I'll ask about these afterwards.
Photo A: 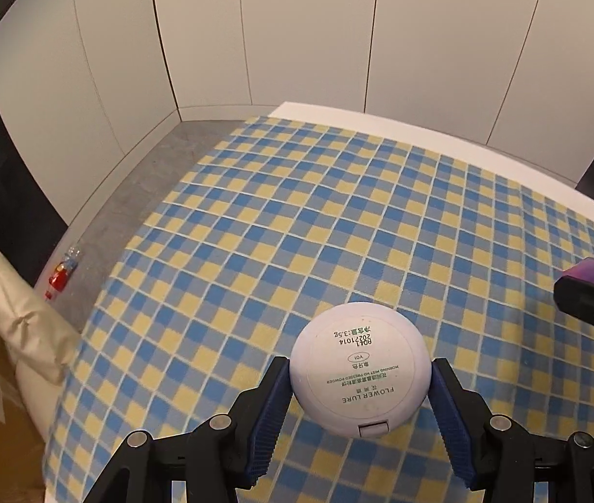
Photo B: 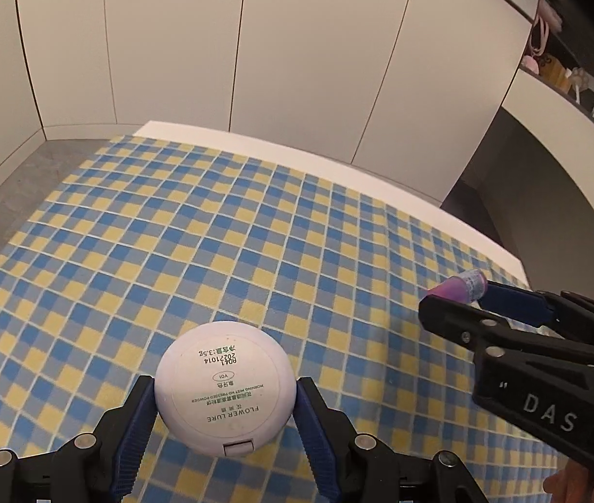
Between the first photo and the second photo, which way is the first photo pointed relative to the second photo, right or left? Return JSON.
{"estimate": "left"}

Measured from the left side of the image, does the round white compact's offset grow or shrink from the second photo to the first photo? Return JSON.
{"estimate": "grow"}

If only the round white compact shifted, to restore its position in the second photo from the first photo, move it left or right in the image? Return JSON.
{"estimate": "left"}

